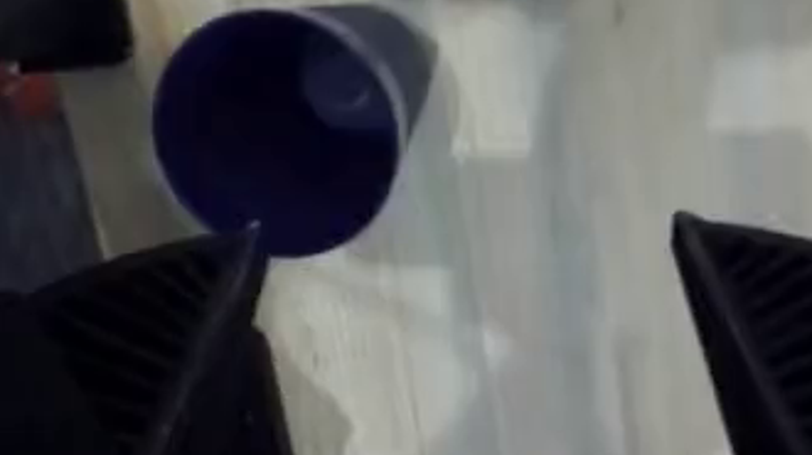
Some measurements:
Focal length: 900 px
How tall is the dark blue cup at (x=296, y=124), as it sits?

10 cm.

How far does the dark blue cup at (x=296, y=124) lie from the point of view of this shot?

35 cm.

